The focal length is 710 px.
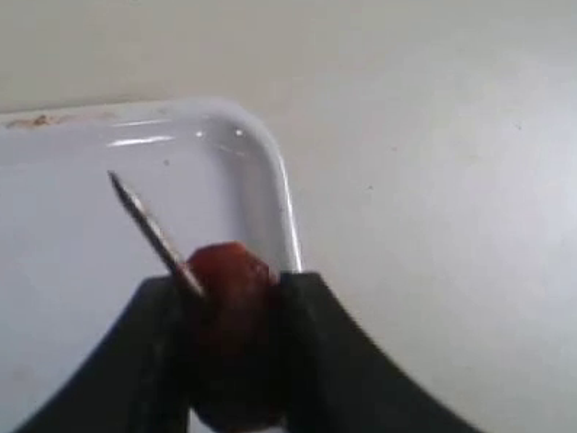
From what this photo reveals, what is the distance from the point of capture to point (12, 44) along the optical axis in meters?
0.223

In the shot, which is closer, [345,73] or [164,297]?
[164,297]

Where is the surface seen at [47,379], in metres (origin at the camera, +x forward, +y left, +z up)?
(0.224, 0.075, -0.051)

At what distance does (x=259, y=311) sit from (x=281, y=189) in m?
0.152

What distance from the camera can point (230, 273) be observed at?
4.56 inches

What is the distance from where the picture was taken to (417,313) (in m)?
0.304

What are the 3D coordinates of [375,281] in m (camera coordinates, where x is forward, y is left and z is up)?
(0.295, -0.034, -0.025)

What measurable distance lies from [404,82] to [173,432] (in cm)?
22.9

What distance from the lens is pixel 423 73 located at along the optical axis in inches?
12.37

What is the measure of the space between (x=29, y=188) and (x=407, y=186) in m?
0.156

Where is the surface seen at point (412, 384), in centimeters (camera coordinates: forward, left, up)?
(8.7, -1.4, -1.9)

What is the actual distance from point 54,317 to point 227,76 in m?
0.106

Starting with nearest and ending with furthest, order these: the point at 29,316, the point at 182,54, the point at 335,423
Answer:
the point at 335,423 < the point at 29,316 < the point at 182,54

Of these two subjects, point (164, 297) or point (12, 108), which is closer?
point (164, 297)

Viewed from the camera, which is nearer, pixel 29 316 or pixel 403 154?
pixel 29 316

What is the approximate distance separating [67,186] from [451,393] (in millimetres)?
179

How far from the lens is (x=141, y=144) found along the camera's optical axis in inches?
9.55

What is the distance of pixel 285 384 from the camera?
117 mm

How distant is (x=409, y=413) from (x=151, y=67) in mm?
194

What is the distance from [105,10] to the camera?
24.0cm

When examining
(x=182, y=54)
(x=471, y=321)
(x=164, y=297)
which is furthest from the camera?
(x=471, y=321)

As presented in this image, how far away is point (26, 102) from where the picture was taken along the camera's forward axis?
224 millimetres

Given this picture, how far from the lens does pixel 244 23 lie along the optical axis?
0.269 meters
